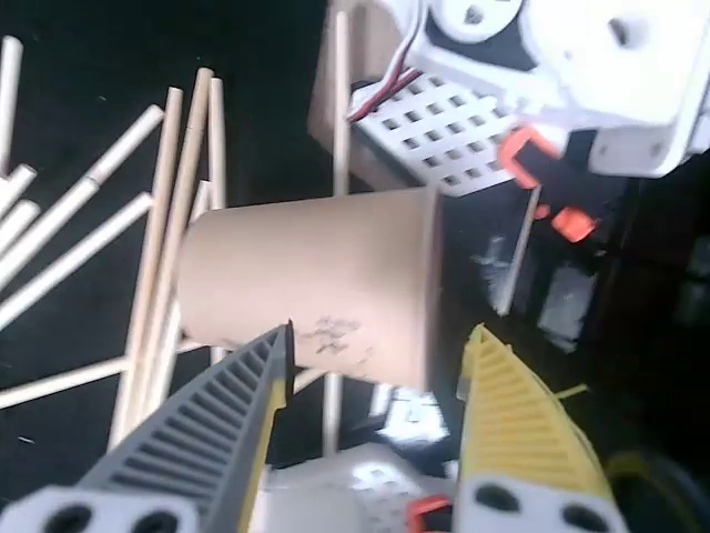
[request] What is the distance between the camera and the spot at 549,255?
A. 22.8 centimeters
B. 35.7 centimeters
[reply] A
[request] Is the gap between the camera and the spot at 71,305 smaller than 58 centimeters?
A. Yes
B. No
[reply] A
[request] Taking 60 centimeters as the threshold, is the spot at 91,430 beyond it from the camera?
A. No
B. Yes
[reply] A
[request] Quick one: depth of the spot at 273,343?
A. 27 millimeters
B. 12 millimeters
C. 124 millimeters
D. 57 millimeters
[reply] C
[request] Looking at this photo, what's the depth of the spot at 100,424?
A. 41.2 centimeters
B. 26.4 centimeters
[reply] B
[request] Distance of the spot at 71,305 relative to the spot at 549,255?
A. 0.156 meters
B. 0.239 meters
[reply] B
